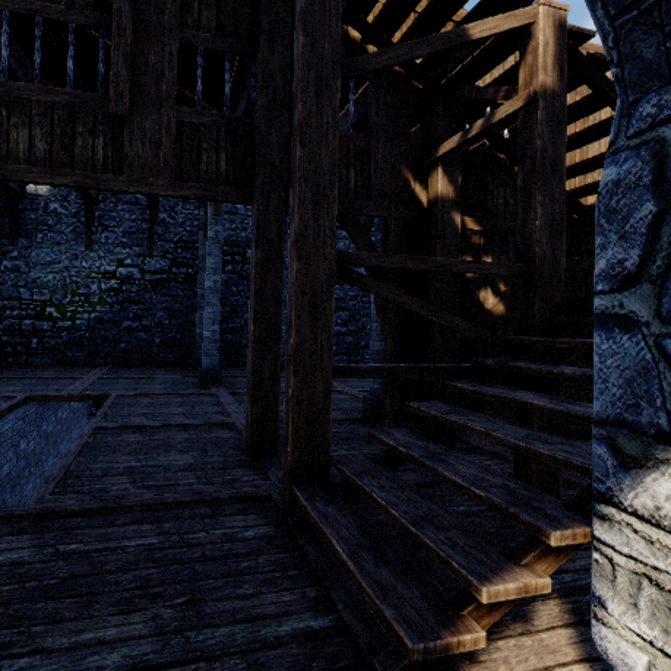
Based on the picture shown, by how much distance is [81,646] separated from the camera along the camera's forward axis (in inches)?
89.0

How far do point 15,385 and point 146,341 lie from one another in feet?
19.2

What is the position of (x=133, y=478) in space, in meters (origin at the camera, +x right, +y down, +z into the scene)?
(-2.00, 1.40, 4.58)

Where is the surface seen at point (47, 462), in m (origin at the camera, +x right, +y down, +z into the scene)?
(-6.44, 2.81, 10.21)

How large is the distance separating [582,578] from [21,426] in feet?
28.9

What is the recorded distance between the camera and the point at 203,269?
1429 cm

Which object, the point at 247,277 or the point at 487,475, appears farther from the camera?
the point at 247,277

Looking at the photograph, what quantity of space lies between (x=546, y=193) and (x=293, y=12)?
12.5 ft

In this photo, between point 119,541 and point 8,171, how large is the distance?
155 inches

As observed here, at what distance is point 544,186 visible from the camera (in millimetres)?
4418

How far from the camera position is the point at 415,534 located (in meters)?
2.53

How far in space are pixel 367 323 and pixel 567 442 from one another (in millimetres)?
15660

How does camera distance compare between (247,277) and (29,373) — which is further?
(247,277)

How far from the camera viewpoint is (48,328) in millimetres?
15105

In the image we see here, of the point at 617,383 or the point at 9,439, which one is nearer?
the point at 617,383

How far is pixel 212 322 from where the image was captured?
11250 mm

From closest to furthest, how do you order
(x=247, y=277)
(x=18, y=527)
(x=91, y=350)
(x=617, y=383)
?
(x=617, y=383) < (x=18, y=527) < (x=91, y=350) < (x=247, y=277)

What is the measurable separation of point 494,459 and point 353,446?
5.62 ft

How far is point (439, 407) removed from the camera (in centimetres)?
389

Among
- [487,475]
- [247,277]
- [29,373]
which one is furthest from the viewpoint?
[247,277]

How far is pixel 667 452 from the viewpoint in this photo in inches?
70.9

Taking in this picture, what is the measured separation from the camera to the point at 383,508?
9.47 ft

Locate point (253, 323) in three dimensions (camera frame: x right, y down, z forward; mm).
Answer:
(-954, -148, 5317)
